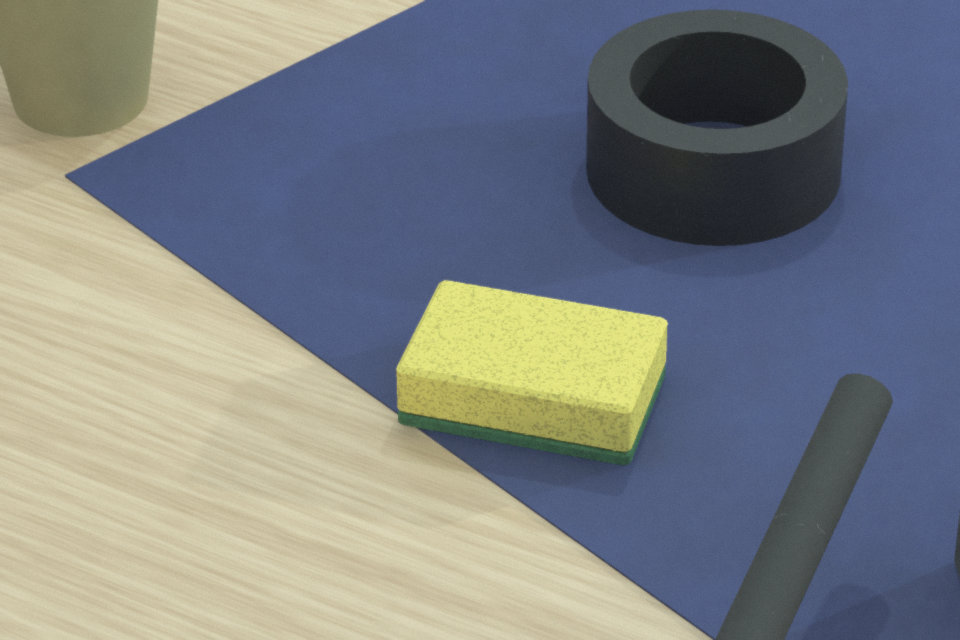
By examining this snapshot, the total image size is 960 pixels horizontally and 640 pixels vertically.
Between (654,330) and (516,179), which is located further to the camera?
(516,179)

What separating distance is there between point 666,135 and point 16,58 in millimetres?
292

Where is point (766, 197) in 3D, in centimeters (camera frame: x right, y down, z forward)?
(12.1, -5.2, 135.0)

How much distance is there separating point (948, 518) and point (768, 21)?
28.6 centimetres

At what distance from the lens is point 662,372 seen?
1286 millimetres

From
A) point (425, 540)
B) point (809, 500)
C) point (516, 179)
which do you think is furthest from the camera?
point (516, 179)

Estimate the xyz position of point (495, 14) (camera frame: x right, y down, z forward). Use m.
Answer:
(0.007, -0.144, 1.508)

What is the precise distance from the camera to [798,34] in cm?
140.4

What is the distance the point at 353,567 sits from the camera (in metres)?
1.205

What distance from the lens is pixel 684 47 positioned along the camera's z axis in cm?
140.9

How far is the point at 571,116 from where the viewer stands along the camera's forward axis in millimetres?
1440

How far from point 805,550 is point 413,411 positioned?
0.662 ft

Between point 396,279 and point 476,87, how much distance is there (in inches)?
5.86

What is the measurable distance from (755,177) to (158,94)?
0.290 meters

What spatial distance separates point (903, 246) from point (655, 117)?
119mm

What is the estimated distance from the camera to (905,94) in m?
1.452

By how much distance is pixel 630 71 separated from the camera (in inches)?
54.43

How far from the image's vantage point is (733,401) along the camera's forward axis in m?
1.279

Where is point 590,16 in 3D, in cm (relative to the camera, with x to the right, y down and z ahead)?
(5.2, -14.3, 150.6)

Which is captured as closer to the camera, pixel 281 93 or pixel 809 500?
pixel 809 500

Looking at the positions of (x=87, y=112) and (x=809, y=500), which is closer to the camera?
(x=809, y=500)

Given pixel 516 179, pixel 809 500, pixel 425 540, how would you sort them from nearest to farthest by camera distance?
pixel 809 500 < pixel 425 540 < pixel 516 179

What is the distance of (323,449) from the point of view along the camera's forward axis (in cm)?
125.9
